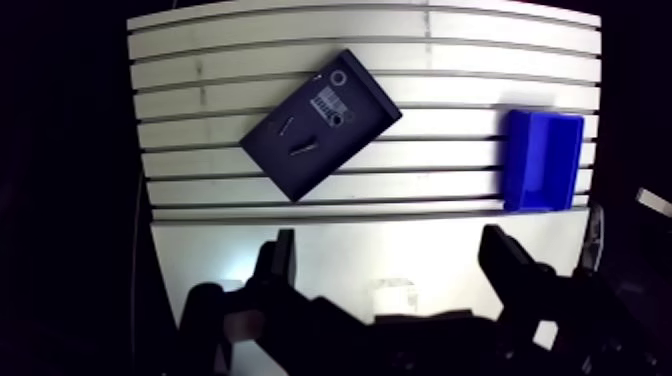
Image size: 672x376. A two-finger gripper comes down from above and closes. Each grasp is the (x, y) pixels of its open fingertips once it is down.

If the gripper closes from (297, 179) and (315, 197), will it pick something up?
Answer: No

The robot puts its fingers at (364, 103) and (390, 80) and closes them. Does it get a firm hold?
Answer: Yes

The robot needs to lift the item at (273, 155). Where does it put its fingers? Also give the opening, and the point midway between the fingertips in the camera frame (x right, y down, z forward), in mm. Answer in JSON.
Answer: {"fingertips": [[302, 163], [319, 130]], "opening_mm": 58, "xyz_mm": [-16, -68, 578]}

